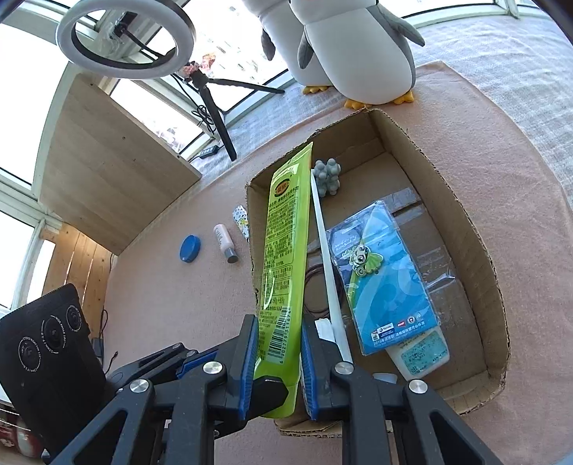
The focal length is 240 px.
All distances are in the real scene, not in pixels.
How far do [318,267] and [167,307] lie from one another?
318 millimetres

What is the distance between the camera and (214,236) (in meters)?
0.393

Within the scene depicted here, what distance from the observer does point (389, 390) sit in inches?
2.55

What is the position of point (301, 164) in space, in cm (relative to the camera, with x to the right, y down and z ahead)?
(0.9, -4.1, 14.0)

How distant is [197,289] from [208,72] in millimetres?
407

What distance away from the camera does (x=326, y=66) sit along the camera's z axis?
0.266 metres

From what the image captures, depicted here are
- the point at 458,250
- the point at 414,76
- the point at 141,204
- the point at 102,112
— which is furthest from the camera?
the point at 141,204

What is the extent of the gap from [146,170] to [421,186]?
1.838ft

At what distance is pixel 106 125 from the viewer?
39.6 cm

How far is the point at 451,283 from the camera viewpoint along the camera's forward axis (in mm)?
162

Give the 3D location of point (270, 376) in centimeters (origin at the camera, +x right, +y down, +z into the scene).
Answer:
(-0.7, 6.3, 9.4)

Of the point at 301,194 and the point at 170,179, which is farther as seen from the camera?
the point at 170,179

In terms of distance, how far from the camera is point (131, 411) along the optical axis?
0.046m

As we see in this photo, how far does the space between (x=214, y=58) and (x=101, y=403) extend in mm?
519

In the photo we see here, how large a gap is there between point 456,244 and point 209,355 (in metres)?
0.189

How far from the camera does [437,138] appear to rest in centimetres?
22.5

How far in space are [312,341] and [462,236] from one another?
130 millimetres

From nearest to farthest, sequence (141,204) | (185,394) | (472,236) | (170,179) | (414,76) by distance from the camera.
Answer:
(185,394)
(472,236)
(414,76)
(170,179)
(141,204)

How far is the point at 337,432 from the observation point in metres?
0.114

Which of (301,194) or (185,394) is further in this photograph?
(301,194)

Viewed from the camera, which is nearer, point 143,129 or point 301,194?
point 301,194

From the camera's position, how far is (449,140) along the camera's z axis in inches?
8.45

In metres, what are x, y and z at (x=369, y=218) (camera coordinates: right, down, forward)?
(0.067, -0.012, 0.188)
